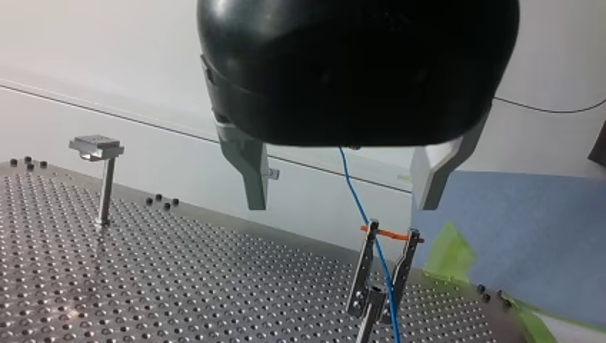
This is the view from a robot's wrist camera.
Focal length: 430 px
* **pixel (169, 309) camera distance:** 0.418 m
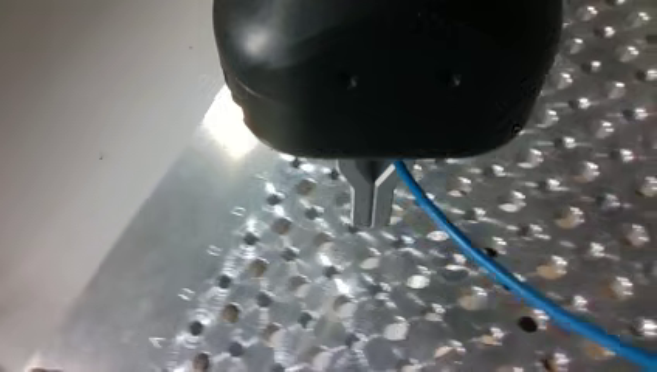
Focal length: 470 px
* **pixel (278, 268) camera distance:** 0.188 m
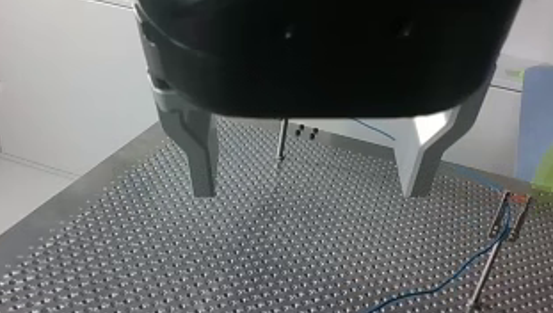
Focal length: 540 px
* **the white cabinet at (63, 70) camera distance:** 1.823 m
